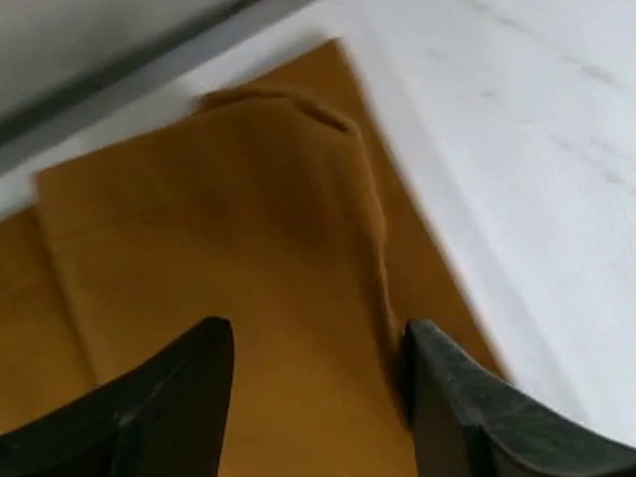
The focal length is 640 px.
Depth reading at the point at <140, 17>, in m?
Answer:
0.23 metres
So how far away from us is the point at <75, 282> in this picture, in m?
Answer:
0.22 metres
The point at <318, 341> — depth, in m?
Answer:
0.25 metres
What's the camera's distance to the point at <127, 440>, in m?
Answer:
0.08 metres
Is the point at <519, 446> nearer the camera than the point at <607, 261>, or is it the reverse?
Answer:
the point at <519, 446>
